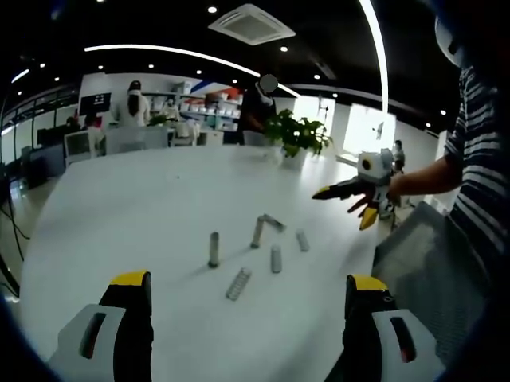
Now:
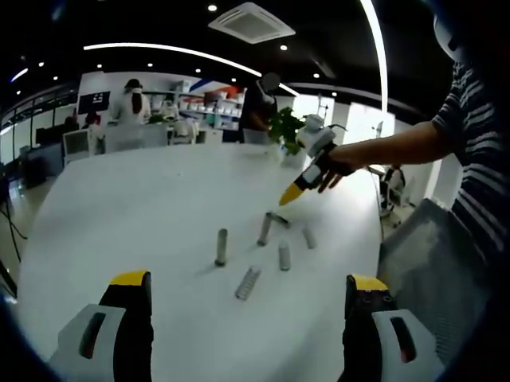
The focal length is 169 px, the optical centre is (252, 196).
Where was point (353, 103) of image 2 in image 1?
[354, 104]
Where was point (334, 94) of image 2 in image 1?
[335, 95]
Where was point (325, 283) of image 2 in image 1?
[316, 286]
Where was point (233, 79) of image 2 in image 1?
[234, 81]
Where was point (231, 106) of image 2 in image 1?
[232, 107]
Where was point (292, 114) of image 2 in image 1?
[291, 116]
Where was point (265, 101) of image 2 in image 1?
[264, 103]
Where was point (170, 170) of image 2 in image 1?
[169, 173]
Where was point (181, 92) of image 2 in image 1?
[182, 94]
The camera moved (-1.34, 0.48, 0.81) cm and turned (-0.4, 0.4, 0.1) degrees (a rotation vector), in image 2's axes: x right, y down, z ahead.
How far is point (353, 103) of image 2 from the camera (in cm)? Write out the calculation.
In image 1: (354, 104)
Lens distortion: too large to triangulate
Depth: about 379.1 cm
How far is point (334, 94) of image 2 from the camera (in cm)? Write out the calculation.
In image 1: (335, 95)
Lens distortion: too large to triangulate
Depth: about 408.2 cm
